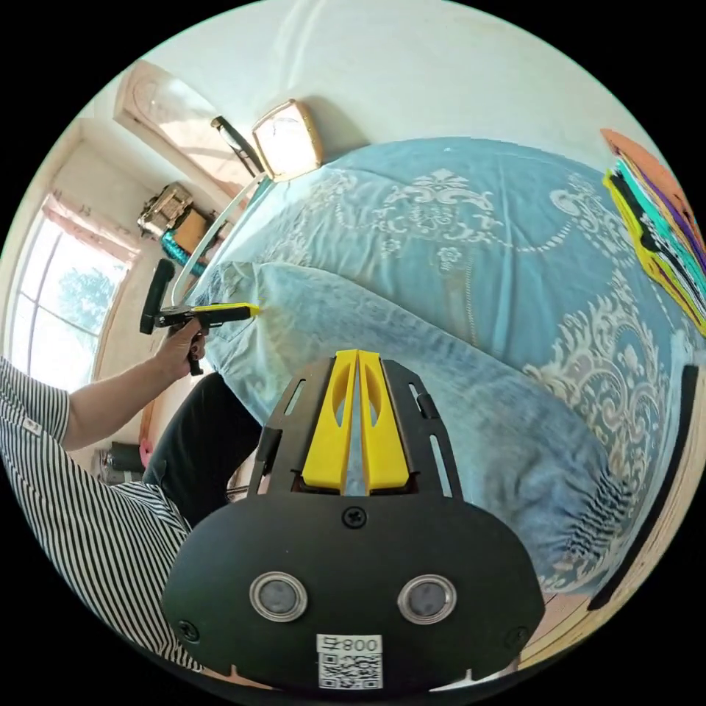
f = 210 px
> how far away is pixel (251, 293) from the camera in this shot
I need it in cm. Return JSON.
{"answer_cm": 56.4}
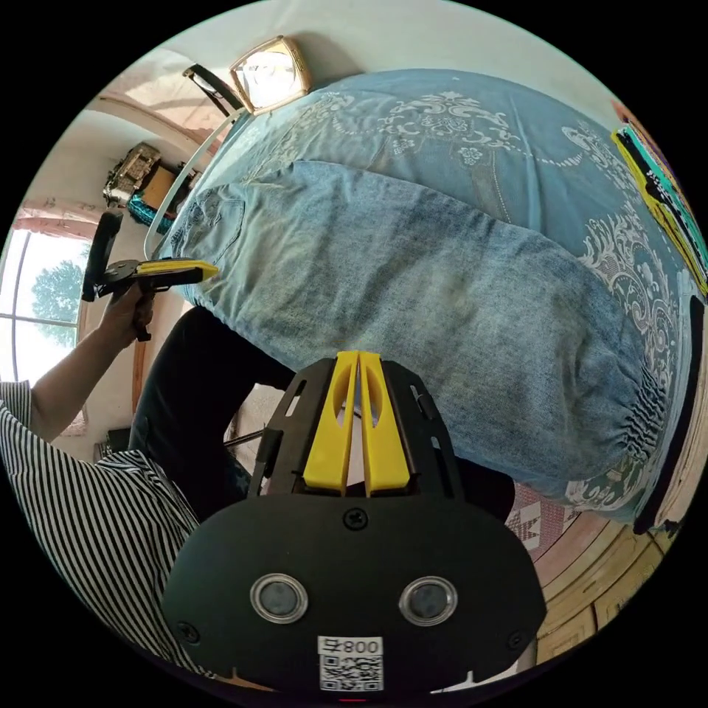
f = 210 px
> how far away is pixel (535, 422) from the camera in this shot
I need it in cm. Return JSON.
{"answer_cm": 18.0}
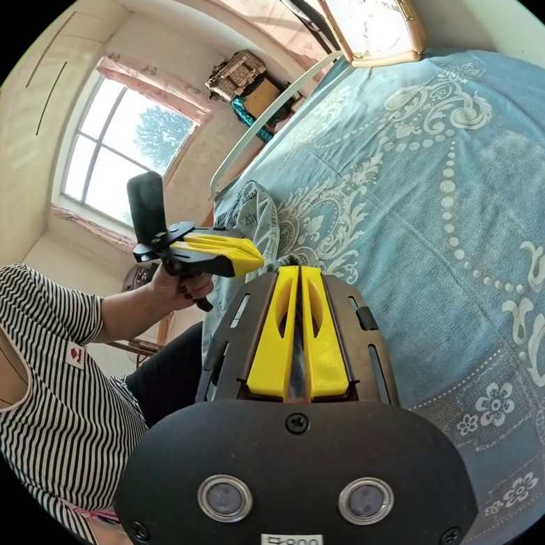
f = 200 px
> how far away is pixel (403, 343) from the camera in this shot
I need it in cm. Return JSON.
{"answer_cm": 17.3}
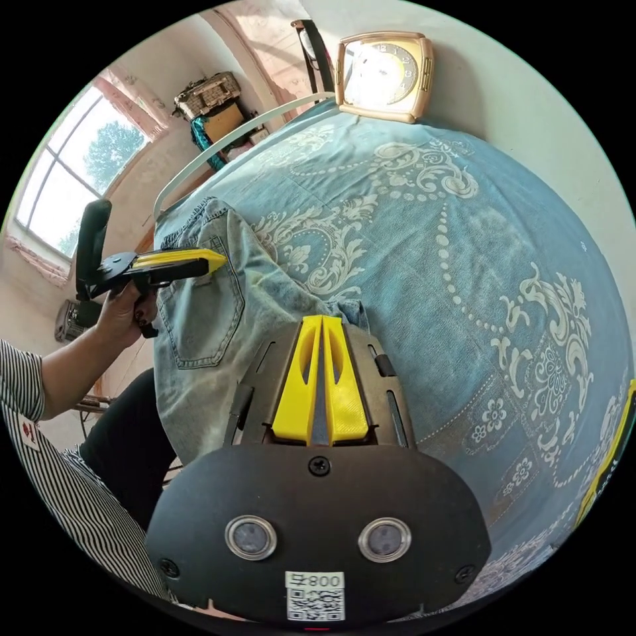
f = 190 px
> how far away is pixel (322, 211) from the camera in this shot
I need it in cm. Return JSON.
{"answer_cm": 32.4}
